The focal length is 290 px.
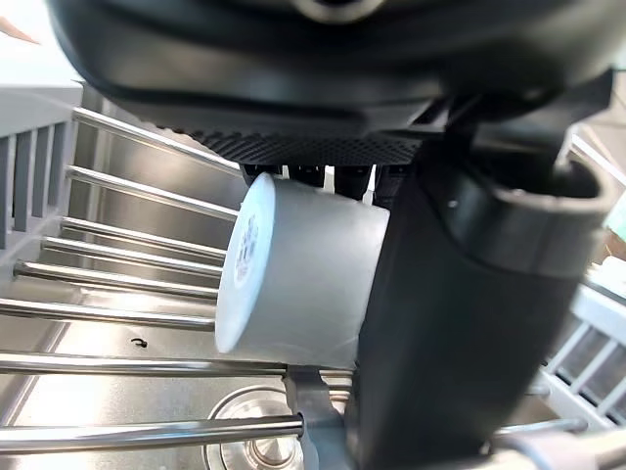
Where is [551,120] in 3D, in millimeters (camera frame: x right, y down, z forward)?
(35, -20, 46)

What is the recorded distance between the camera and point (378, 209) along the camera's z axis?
0.342 ft

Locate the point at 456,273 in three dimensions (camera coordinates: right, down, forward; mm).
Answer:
(22, 4, 49)

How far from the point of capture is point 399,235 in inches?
2.39

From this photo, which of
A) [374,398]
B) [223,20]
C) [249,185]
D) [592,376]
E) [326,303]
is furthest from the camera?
[592,376]

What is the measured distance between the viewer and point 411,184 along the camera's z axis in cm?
6.0

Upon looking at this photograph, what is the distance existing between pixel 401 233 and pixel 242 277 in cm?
6.1

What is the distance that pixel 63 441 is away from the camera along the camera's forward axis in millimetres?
89

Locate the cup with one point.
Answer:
[293, 279]

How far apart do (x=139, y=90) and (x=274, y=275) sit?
0.05m

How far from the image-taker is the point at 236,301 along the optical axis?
0.328ft

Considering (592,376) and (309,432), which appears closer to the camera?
(309,432)

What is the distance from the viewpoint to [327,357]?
9.4 cm

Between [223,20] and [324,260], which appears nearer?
[223,20]

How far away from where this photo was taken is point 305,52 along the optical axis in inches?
1.54

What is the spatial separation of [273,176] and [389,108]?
6.1 centimetres

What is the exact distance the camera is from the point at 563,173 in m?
0.05

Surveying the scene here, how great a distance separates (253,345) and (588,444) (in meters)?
0.09
